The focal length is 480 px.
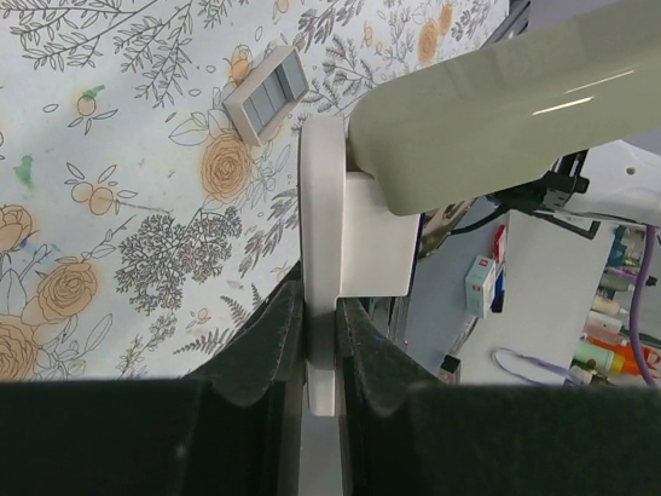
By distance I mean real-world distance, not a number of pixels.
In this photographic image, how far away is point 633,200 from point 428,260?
25.6 centimetres

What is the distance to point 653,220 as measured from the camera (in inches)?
15.82

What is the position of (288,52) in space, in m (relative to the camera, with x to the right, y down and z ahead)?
(-0.024, -0.110, 0.263)

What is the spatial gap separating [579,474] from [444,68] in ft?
0.28

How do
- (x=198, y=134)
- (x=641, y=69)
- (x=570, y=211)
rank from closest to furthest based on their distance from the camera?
(x=641, y=69)
(x=198, y=134)
(x=570, y=211)

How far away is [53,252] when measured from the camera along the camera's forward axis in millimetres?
199

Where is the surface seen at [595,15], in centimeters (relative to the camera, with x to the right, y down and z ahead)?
(5.1, -4.5, 9.0)

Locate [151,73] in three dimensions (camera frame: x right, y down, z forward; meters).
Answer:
(-0.081, -0.079, 0.212)

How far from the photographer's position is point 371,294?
12.4 cm

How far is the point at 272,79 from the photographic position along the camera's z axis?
10.59 inches

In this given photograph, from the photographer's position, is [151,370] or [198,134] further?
[151,370]

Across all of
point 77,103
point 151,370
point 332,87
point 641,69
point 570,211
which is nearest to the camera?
point 641,69

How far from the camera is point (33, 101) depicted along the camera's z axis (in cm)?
17.5

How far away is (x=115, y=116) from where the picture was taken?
8.02 inches

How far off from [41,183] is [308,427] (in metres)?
0.33

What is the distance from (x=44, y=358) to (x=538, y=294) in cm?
232.2

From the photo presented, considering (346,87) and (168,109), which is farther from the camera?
(346,87)

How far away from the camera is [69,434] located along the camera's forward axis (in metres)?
0.03

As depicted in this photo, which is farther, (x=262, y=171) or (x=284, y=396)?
(x=262, y=171)

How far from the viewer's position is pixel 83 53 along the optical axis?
7.27 inches

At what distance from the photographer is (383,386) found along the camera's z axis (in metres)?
0.07

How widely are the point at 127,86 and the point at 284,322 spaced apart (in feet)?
0.50
